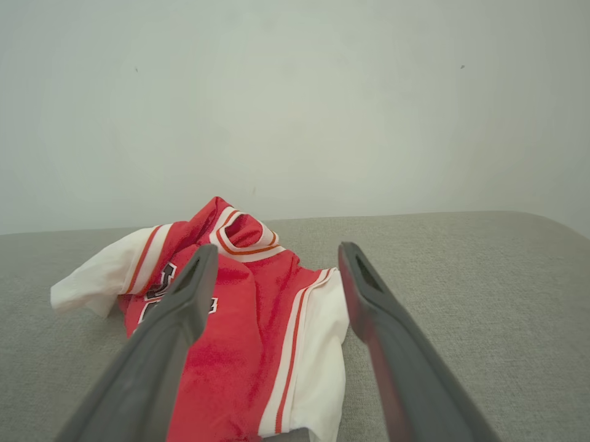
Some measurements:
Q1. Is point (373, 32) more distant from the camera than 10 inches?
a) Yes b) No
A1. a

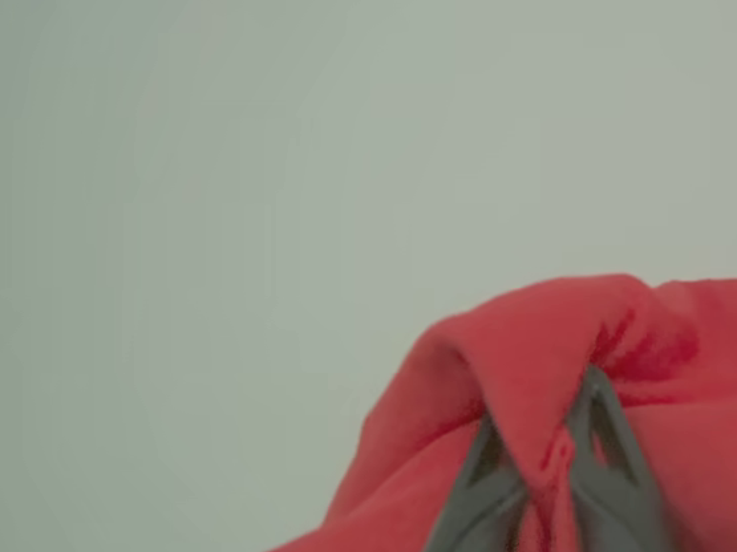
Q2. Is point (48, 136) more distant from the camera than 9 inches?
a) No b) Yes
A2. b

